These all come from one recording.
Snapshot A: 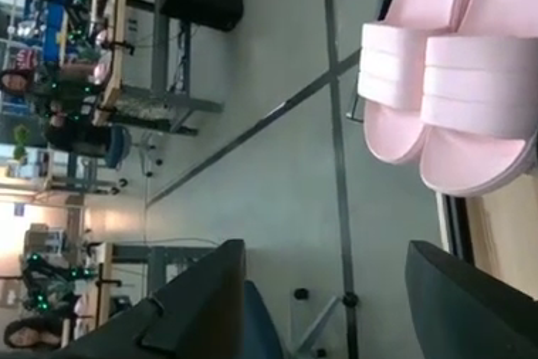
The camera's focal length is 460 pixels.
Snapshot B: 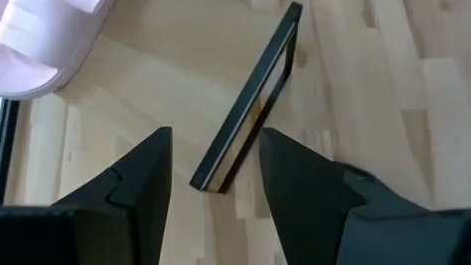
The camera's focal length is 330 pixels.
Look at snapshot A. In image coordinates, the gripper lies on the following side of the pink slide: left.
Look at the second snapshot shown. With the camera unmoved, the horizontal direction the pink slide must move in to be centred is right.
